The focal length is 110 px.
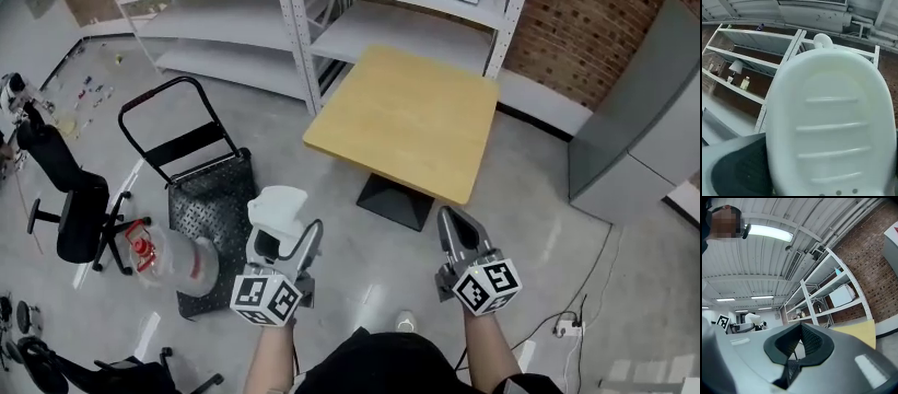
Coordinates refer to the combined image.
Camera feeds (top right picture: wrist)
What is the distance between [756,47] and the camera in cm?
205.1

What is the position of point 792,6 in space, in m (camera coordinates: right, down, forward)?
(-0.226, -1.499, 1.486)

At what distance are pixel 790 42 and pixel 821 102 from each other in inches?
57.21

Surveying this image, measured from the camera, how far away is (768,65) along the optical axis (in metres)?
1.249

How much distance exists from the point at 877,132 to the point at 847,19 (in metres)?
1.815

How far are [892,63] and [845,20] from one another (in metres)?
1.129

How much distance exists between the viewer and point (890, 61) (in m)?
1.406

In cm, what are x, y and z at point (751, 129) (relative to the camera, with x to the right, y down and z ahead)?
(-60.7, 39.1, 138.8)

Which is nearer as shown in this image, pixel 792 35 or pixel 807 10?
pixel 807 10

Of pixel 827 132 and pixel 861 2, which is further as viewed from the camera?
pixel 861 2

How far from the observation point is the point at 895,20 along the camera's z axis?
106.2 centimetres

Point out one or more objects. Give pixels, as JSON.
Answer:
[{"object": "soap dish", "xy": [832, 143]}]

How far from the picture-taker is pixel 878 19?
1.094 meters

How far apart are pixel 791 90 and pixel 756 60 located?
1410 mm

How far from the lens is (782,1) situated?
148.2 centimetres

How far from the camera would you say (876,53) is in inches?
36.01

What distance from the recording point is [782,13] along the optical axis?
1.721m

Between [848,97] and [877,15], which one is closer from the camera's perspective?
[848,97]
